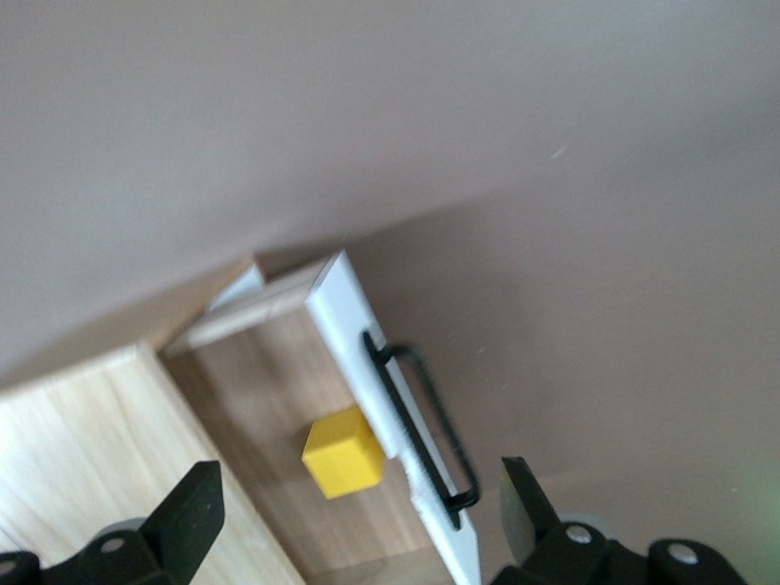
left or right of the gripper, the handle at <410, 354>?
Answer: Right
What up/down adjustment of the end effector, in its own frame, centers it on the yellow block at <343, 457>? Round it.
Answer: Down by 4in
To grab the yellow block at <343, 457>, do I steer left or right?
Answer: Left
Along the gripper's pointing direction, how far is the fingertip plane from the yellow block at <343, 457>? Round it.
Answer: Roughly 8in
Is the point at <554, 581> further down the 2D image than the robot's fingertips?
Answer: Yes
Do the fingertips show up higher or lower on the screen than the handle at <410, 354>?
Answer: Lower
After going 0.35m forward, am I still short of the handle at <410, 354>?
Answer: No
